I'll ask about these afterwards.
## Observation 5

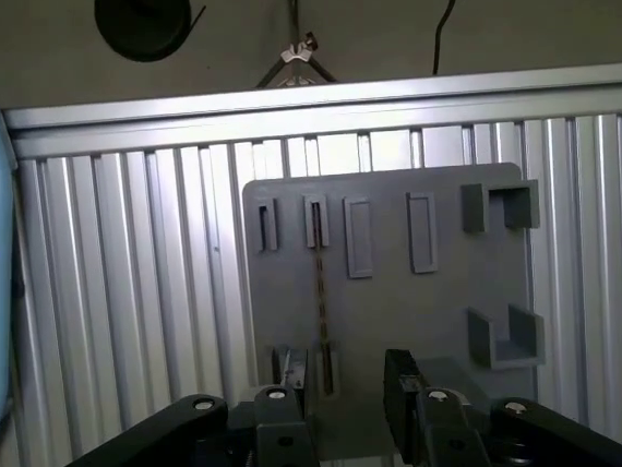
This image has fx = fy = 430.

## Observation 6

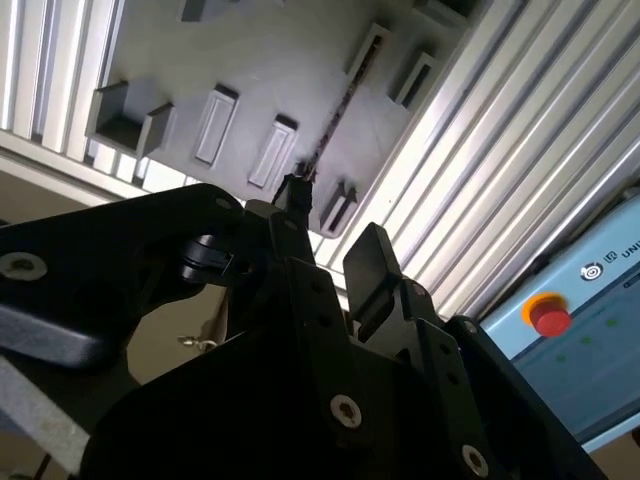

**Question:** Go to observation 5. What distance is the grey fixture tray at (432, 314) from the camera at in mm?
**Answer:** Somewhere near 323 millimetres.

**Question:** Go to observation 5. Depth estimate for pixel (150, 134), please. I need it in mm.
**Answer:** Somewhere near 316 millimetres.

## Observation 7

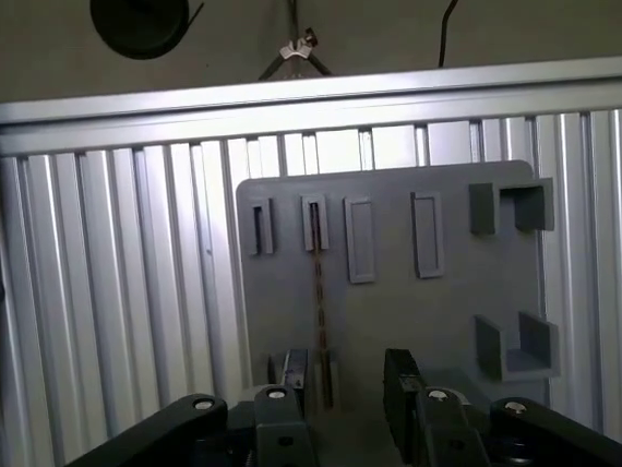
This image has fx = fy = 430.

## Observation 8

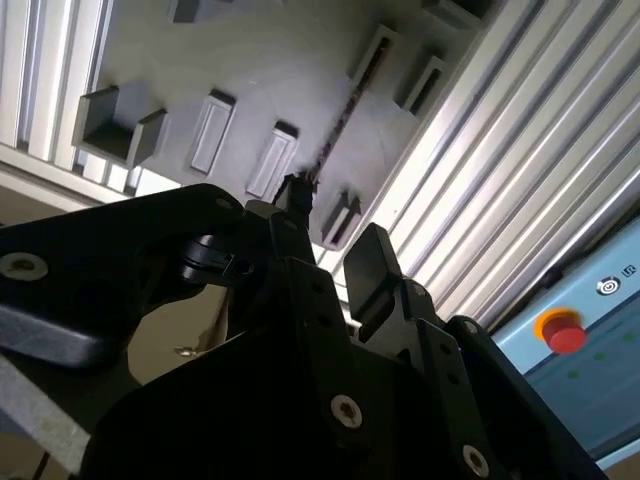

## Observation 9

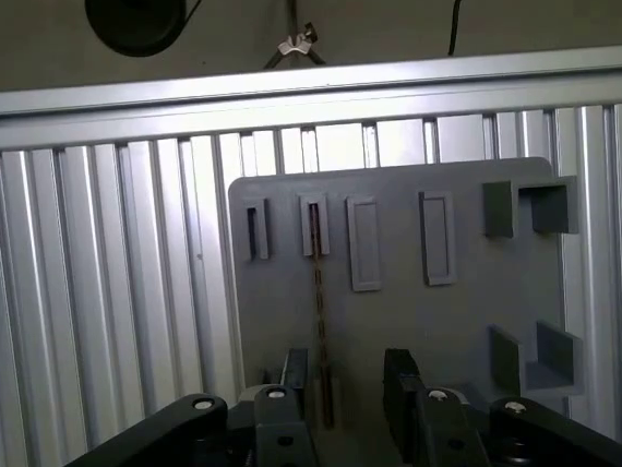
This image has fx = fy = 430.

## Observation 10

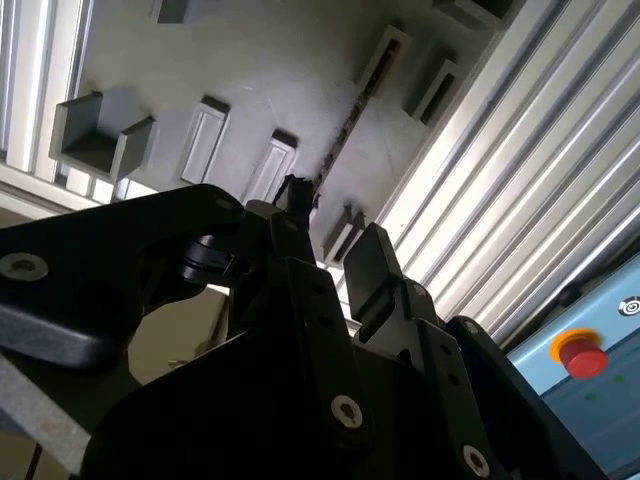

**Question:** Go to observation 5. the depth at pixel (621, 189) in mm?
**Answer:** Somewhere near 328 millimetres.

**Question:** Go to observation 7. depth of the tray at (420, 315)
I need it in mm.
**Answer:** Around 303 millimetres.

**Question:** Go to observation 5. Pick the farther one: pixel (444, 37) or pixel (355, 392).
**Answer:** It would be pixel (444, 37).

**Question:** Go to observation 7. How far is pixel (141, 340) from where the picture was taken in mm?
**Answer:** Looks like 306 millimetres.

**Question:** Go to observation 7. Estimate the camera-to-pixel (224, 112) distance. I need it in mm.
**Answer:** 299 millimetres or so.

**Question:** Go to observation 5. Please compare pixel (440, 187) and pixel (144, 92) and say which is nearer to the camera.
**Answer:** Going with pixel (440, 187).

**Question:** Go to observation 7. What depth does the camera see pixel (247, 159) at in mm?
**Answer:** I'd say 300 millimetres.

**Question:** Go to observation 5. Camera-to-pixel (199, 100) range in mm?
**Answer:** Maybe 315 millimetres.

